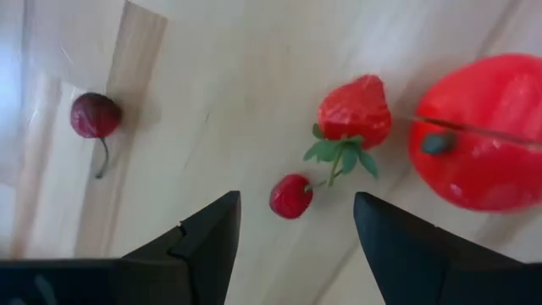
Should a rope on the strawberry seen at column 354, row 110 be pulled leftwards to centre it in the frame? yes
If this photo were printed on thin paper and viewed from the front, which side would the strawberry seen at column 354, row 110 be on, left or right? right
